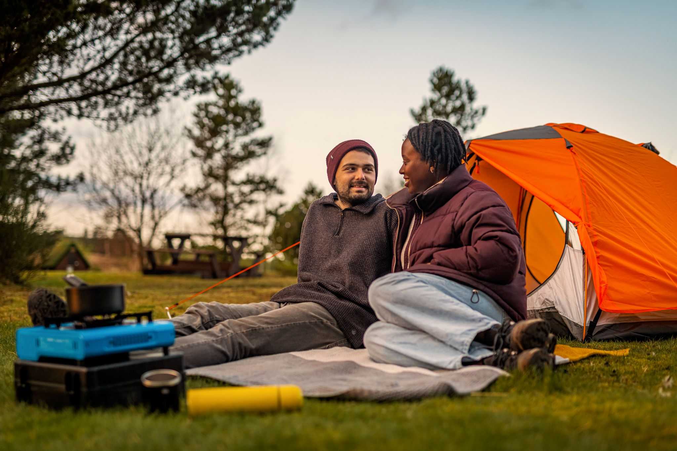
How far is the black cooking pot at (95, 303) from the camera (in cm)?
211.5
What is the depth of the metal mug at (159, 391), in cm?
201.2
